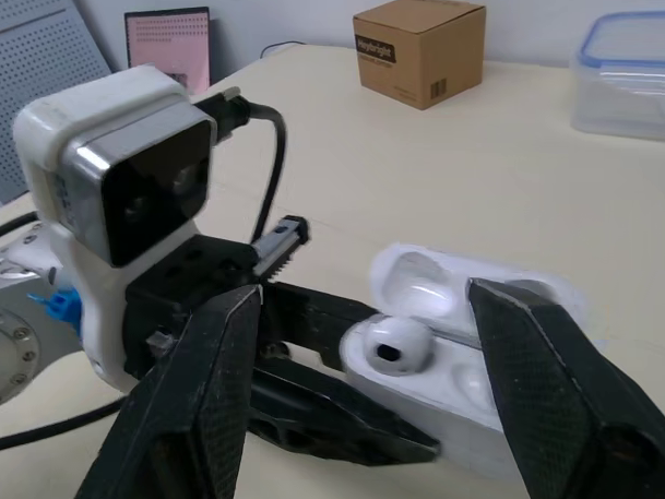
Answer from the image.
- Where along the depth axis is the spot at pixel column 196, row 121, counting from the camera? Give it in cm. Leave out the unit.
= 12.1
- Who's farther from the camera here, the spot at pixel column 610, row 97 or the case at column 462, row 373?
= spot at pixel column 610, row 97
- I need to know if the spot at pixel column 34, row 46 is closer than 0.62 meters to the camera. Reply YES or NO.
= NO
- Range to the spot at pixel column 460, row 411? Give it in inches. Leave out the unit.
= 3.6
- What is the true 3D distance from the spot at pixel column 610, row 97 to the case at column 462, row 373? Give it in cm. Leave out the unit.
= 41.9
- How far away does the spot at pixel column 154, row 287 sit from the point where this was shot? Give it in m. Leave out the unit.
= 0.144
